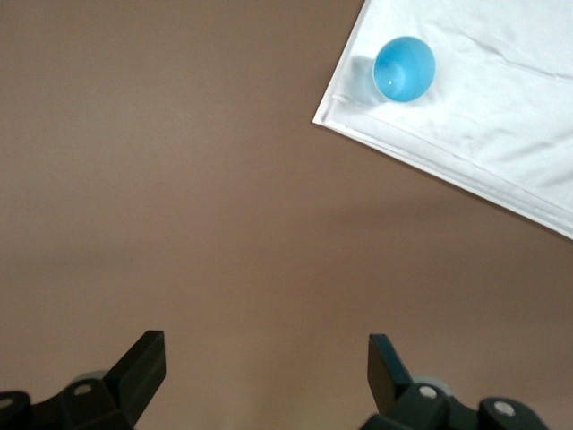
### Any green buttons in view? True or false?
false

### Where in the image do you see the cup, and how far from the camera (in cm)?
(x=403, y=68), 47.2 centimeters

